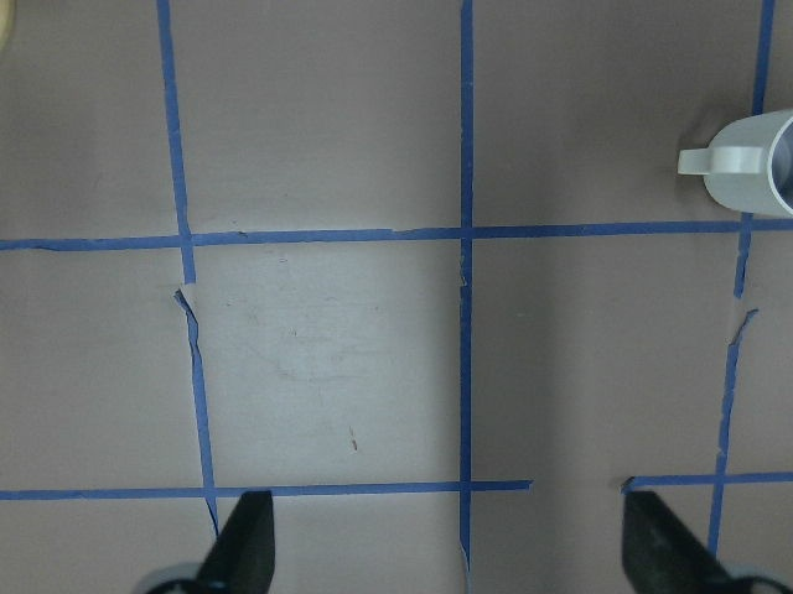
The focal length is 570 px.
How much do the fingers need to go left or right to get in line with the cup at [745, 166]?
1. left: 22.6cm
2. right: 22.6cm
2.
Measure how far the cup at [745, 166] sits above or below the gripper's centerline in the wrist view.
1. up: 12.2cm
2. down: 12.2cm
1.
What is the distance between the camera and the cup at [745, 166]?
1. 75.1cm
2. 40.0cm
3. 141.2cm
2.
